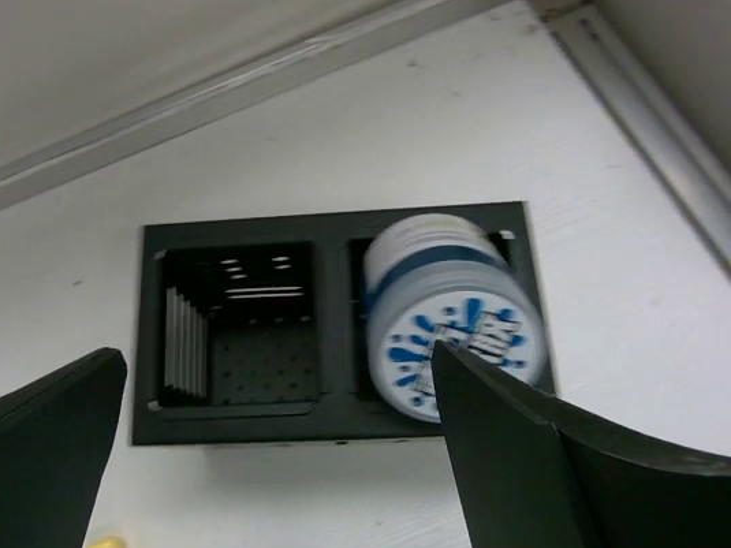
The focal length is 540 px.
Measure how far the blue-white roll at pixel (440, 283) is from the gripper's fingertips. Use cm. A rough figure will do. 8 centimeters.
